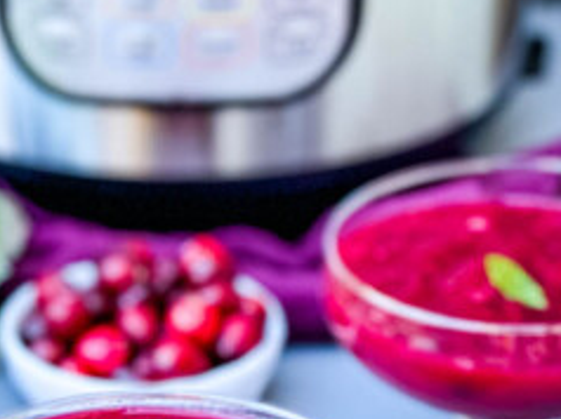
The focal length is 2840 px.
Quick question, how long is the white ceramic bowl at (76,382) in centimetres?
8.1 cm.
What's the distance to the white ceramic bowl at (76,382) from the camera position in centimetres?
81.6 cm.
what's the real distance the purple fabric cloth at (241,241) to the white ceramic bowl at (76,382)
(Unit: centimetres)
10.3 cm.
